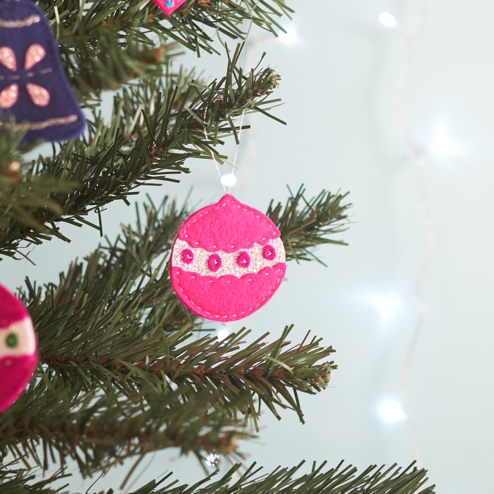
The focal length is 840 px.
The pink felt bauble at pixel (226,260) measures 69 millimetres across.
At full length, the gold glitter trim at pixel (226,259) measures close to 69 millimetres.
